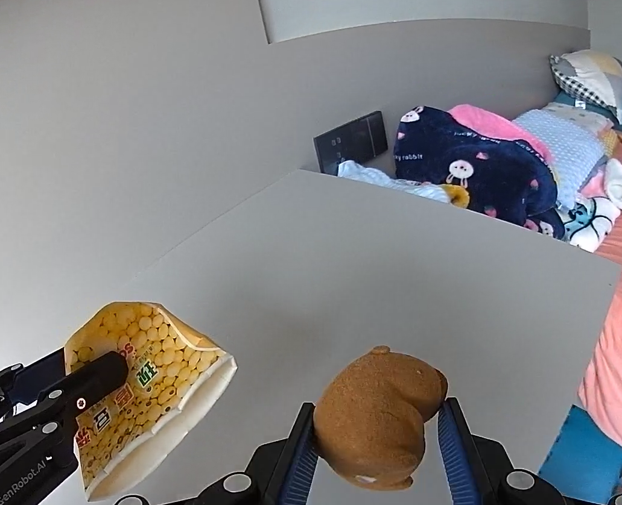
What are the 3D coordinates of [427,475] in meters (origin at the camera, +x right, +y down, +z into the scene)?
(0.067, 0.134, 0.187)

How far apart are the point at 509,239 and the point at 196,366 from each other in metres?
0.321

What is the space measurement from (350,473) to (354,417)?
0.017m

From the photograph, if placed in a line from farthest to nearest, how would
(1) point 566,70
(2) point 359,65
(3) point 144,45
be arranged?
1. (1) point 566,70
2. (2) point 359,65
3. (3) point 144,45

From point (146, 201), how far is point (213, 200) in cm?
10.4

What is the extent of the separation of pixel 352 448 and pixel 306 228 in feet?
1.215

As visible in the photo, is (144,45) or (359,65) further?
(359,65)

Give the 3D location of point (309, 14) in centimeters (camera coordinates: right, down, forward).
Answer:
(-2.2, -39.4, 52.0)

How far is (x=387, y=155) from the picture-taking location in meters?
0.739

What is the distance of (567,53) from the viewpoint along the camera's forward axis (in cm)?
131.7

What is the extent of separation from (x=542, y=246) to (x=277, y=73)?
17.42 inches

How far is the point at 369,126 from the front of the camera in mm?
683

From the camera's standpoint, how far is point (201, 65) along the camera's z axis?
0.447 m

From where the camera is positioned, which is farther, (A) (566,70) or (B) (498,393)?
(A) (566,70)

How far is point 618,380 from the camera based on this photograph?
0.557 metres

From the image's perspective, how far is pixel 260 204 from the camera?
0.537 metres

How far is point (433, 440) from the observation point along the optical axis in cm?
20.5

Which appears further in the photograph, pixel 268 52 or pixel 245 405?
pixel 268 52

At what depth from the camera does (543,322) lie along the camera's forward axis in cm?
25.2

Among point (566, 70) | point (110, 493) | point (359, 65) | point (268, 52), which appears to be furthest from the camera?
point (566, 70)

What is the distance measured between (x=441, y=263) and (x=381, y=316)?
87 millimetres

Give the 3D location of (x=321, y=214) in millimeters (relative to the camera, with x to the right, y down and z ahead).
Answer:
(12, -47, 466)

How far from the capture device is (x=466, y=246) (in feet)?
1.147
